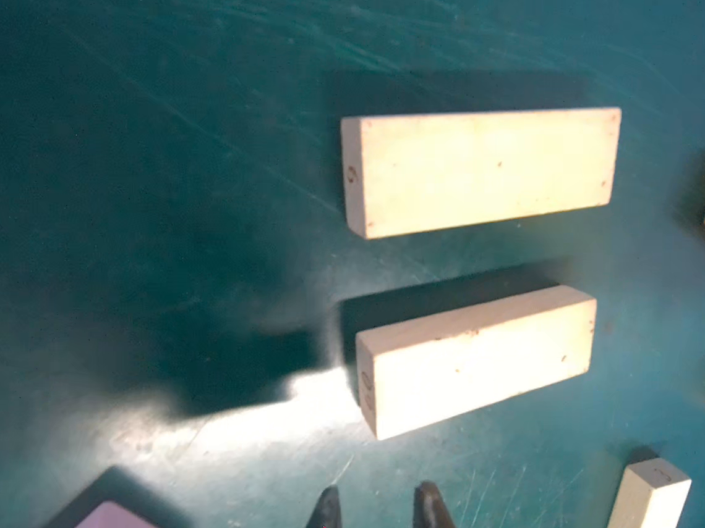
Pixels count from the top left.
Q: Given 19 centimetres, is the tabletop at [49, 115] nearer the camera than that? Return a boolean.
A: true
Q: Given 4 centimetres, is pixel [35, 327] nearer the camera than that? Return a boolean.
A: false
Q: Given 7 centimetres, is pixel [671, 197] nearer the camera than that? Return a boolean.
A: false
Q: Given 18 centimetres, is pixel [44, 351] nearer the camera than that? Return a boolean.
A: true
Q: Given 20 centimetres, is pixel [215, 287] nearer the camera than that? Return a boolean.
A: true
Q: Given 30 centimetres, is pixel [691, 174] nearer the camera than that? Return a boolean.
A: true
